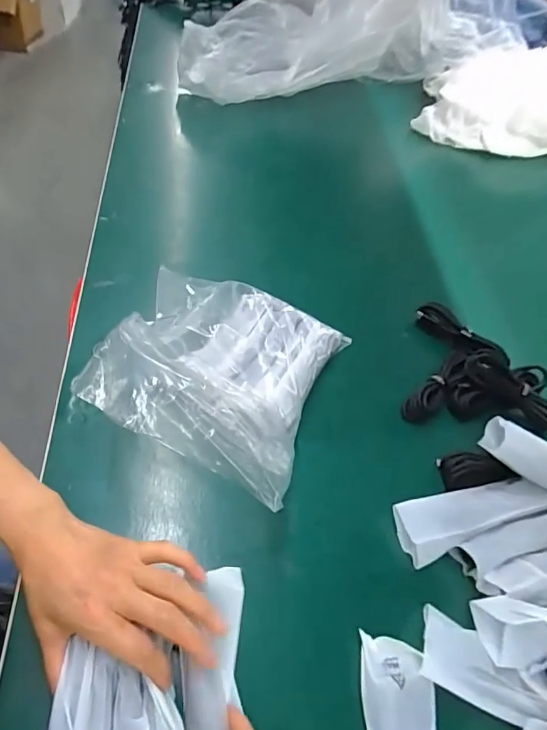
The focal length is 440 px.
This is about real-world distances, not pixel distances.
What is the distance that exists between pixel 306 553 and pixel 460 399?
0.758ft

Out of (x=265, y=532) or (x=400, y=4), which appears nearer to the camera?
(x=265, y=532)

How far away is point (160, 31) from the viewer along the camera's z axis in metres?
1.040

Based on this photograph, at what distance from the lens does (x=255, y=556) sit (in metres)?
0.386

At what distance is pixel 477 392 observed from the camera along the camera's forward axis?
1.640 ft

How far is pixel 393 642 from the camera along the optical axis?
357 mm

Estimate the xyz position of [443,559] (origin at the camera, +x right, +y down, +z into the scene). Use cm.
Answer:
(14.0, 17.3, 41.8)

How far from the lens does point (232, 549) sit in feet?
1.266

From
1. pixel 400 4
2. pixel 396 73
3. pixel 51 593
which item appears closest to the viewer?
pixel 51 593

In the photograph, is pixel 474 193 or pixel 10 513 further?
pixel 474 193

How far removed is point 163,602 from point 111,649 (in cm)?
4.3

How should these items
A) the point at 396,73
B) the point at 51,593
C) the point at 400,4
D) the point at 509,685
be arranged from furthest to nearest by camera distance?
the point at 396,73 → the point at 400,4 → the point at 509,685 → the point at 51,593

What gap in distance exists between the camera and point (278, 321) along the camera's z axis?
0.488 metres

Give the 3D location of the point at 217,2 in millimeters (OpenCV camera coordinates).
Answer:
(-157, -888, 1104)

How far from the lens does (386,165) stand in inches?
36.09

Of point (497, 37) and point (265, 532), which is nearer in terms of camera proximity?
point (265, 532)

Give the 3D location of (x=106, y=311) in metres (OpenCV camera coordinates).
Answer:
(-0.207, -0.063, 0.507)

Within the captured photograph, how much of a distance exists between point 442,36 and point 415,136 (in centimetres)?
20.1

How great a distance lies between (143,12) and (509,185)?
92.6 cm

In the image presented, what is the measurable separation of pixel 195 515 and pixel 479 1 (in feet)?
3.393

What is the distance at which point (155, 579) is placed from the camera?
11.72 inches

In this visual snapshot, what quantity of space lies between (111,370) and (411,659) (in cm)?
33.5

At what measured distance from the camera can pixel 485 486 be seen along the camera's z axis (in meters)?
0.458
